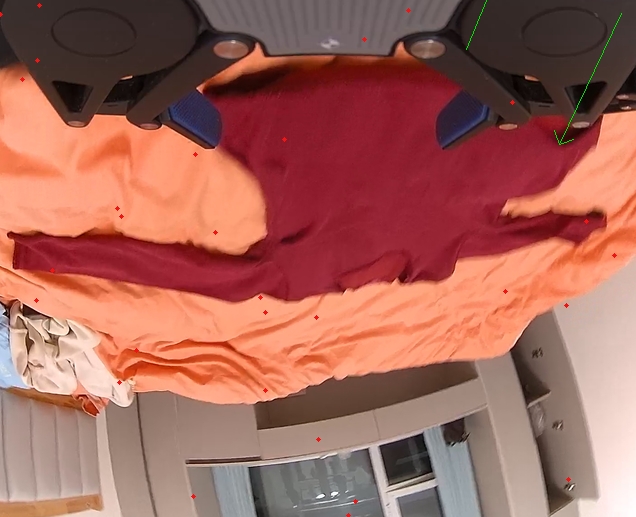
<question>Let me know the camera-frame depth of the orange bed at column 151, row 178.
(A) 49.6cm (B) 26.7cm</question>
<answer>B</answer>
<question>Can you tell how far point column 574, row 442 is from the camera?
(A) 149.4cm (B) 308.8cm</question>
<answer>A</answer>
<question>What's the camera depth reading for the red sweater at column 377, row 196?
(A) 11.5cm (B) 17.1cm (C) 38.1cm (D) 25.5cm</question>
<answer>C</answer>
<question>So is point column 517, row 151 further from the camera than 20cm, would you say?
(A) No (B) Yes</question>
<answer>B</answer>
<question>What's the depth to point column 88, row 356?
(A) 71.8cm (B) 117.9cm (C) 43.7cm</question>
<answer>A</answer>
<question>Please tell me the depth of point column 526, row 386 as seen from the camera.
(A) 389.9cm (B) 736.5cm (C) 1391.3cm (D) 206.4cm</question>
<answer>D</answer>
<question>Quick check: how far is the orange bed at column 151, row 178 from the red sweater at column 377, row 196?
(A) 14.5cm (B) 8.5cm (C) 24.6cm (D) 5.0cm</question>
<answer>C</answer>
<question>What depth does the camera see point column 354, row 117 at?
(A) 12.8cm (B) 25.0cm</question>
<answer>B</answer>
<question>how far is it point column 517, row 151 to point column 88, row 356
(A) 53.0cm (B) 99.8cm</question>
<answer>B</answer>
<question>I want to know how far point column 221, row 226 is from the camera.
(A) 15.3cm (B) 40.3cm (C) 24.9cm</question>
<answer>B</answer>
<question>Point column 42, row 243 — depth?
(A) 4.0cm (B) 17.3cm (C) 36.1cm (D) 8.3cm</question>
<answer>C</answer>
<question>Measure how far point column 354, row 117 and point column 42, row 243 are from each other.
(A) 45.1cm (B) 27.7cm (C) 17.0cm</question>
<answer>A</answer>
